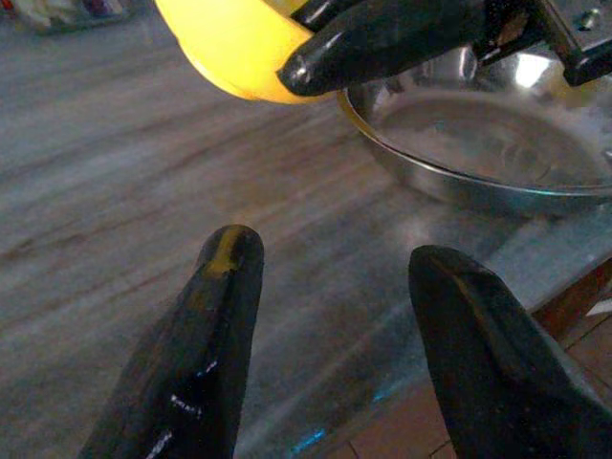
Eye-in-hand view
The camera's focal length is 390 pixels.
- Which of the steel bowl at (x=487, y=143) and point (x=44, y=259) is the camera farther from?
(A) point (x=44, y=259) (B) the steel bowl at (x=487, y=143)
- B
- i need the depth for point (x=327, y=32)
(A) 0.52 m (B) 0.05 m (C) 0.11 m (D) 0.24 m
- C
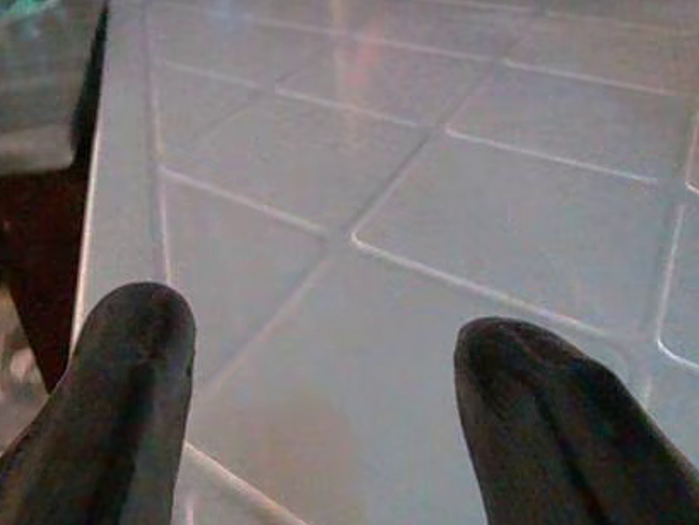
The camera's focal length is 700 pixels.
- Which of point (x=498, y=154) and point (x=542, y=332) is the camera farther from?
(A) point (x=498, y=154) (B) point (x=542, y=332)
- A
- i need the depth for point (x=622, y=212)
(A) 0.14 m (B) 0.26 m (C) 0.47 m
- B
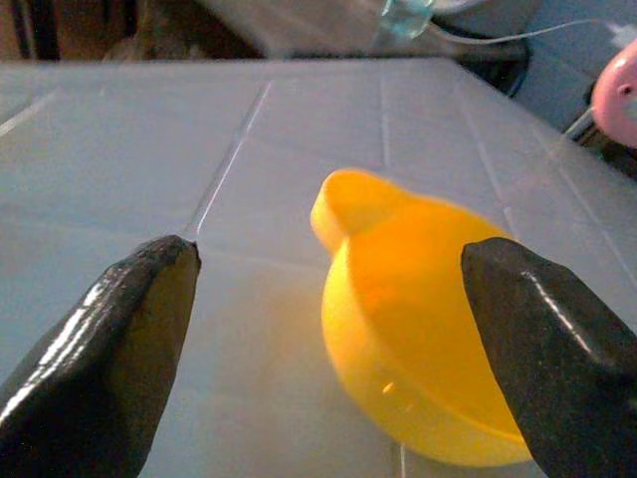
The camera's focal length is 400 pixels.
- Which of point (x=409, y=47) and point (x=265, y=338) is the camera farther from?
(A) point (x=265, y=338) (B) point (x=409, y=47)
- B
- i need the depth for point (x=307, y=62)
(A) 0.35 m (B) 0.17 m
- A
